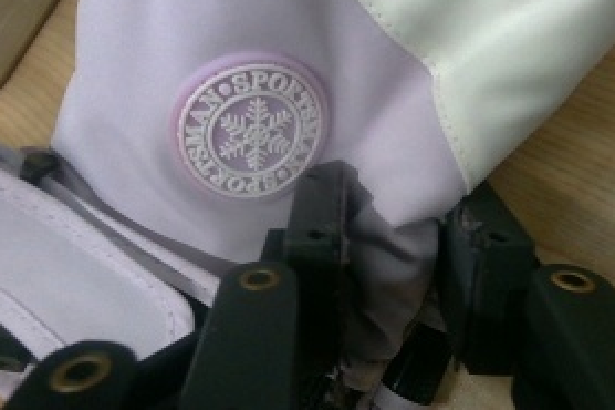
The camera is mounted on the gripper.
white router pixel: not found
round snowflake badge (x, y): (251,129)
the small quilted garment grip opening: not in this picture
